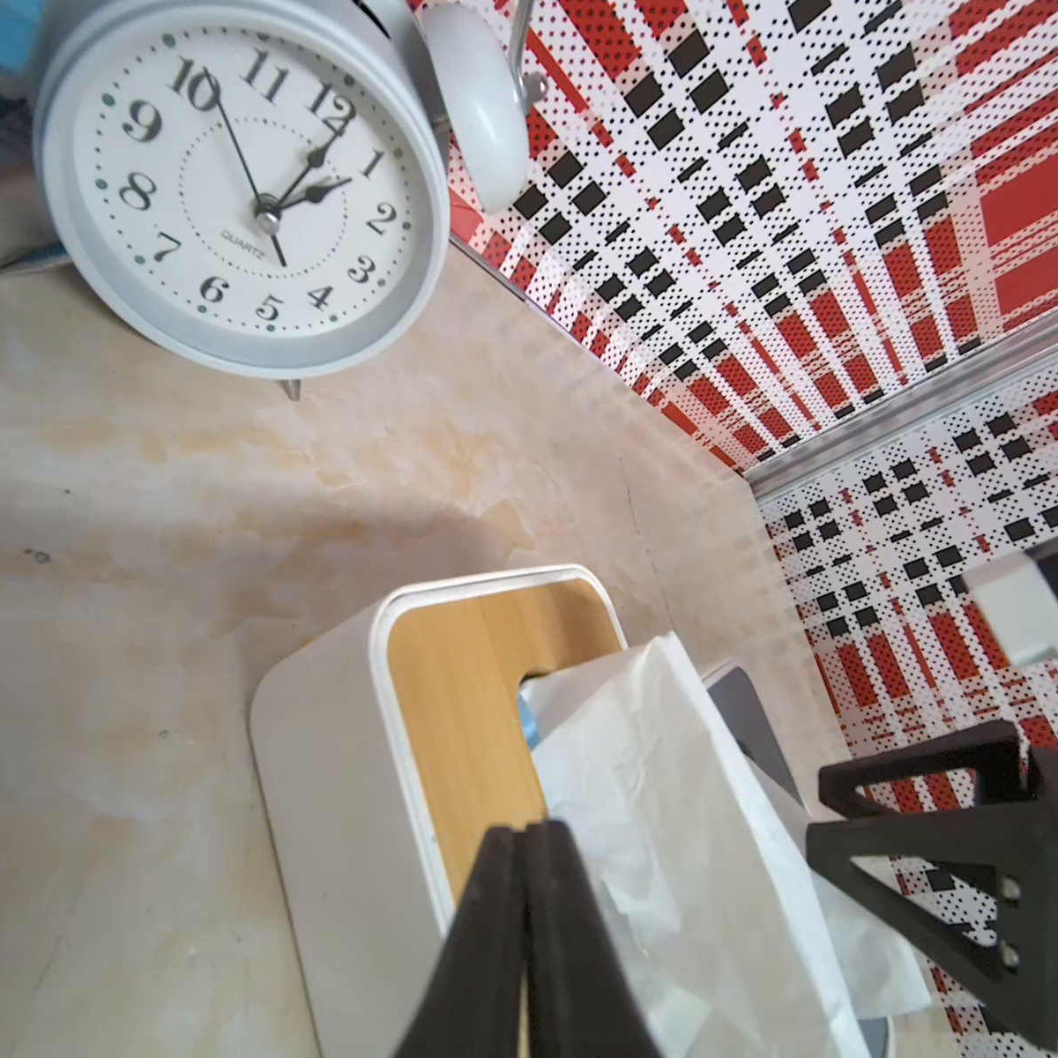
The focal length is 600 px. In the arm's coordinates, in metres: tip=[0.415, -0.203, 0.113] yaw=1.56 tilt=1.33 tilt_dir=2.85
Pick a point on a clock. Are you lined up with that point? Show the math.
Clock: pixel (242, 145)
Spot straight below the gripper: (213, 944)
Gap right in the image: about -0.087 m (measured parallel to the ground, though from here the point appears right of the landing spot)
Gap up in the image: about 0.148 m
Image right, in the arm's axes = (cos(yaw), sin(yaw)) = (cos(1.56), sin(1.56)) = (0.011, 1.000)
Image up, in the arm's axes = (-sin(yaw), cos(yaw)) = (-1.000, 0.011)
Move = gap right * image right + gap up * image up = -0.087 * (0.011, 1.000) + 0.148 * (-1.000, 0.011) = (-0.149, -0.085) m
Goal = tip + move = (0.415, -0.203) + (-0.149, -0.085) = (0.266, -0.288) m
Length of the move = sqrt((-0.149)^2 + (-0.085)^2) = 0.172 m
Lined up (within 0.02 m)? 0.172 >= 0.02, so no
